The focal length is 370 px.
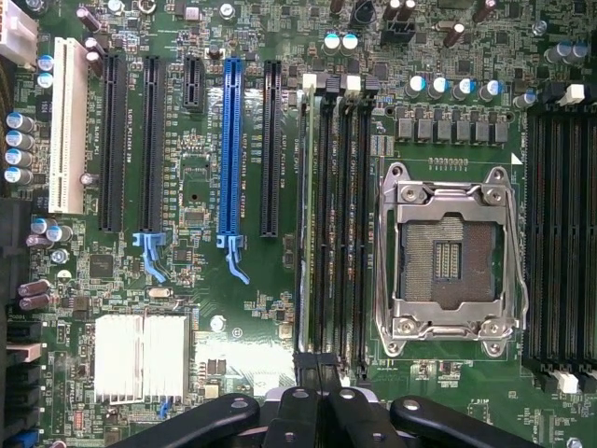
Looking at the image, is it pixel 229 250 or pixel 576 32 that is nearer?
pixel 229 250

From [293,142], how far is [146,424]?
168mm

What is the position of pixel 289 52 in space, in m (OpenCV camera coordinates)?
(-0.004, -0.094, 0.197)

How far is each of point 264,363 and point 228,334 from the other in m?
0.03

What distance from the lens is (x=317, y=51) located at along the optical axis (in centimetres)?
19.7

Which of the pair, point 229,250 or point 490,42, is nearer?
point 229,250

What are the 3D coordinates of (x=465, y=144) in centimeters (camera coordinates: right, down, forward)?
(9.1, -4.6, 19.9)

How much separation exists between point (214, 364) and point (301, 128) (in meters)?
0.13

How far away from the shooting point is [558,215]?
0.20 metres

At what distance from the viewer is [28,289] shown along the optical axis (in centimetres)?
18.0

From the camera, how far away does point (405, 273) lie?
0.639 ft

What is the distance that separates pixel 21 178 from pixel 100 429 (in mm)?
136

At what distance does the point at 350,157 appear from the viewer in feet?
0.64

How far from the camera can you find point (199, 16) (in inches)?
7.64

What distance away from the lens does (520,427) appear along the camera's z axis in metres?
0.20

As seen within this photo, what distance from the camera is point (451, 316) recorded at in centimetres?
19.3

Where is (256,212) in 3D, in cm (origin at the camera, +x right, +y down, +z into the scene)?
(-2.2, -0.8, 19.5)

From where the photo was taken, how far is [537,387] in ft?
0.66

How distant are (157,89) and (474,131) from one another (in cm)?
16.9

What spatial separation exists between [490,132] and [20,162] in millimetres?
245
